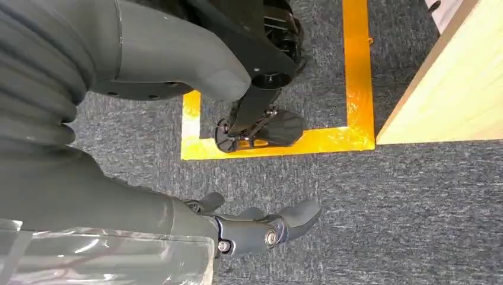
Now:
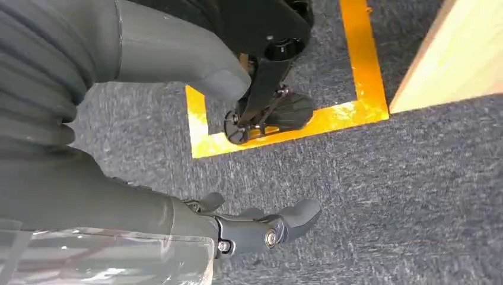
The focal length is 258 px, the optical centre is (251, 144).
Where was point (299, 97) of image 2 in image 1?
[291, 115]
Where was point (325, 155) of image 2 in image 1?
[309, 176]
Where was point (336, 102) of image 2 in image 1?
[326, 125]
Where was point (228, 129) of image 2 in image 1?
[218, 136]
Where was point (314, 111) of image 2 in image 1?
[304, 131]
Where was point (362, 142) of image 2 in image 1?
[346, 168]
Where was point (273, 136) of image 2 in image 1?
[261, 150]
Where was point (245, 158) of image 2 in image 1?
[232, 167]
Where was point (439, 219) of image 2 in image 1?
[407, 253]
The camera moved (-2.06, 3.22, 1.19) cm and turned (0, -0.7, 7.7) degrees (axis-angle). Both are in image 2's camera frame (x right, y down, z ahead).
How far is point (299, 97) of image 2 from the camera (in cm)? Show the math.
Same point in image 1: (291, 115)
Lens distortion: small
Corrected for the turn = (291, 115) rotated by (0, 0.7, -7.7) degrees = (290, 110)
Shift in y = 110 − 97 = 13 px
Pixels from centre = 110 − 144 = -34 px
Depth = (focal length × move down − pixels from centre × move ahead) / shift = (258 × 3.22 − (-34) × 1.19) / 13 = (830.76 − (-40.46)) / 13 = 871.22 / 13 = 67.0 cm
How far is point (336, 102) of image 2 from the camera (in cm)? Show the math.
Same point in image 1: (326, 125)
Lens distortion: small
Corrected for the turn = (326, 125) rotated by (0, 0.7, -7.7) degrees = (326, 115)
Shift in y = 115 − 102 = 13 px
Pixels from centre = 115 − 144 = -29 px
Depth = (focal length × move down − pixels from centre × move ahead) / shift = (258 × 3.22 − (-29) × 1.19) / 13 = (830.76 − (-34.51)) / 13 = 865.27 / 13 = 66.6 cm
